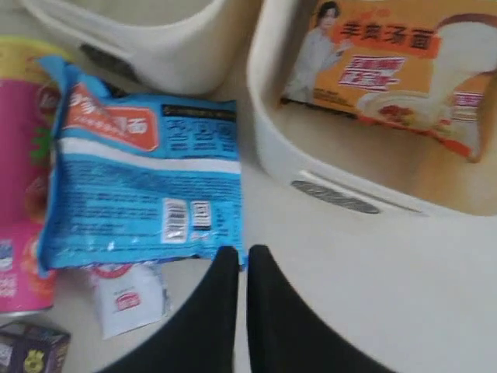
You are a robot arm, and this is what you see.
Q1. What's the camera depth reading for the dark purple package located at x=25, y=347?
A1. about 27.9 cm

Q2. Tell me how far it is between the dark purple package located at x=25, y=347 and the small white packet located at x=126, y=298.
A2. about 8.5 cm

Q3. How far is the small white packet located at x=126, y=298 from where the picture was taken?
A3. about 27.3 cm

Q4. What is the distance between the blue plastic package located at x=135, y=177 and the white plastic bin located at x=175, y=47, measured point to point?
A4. about 9.0 cm

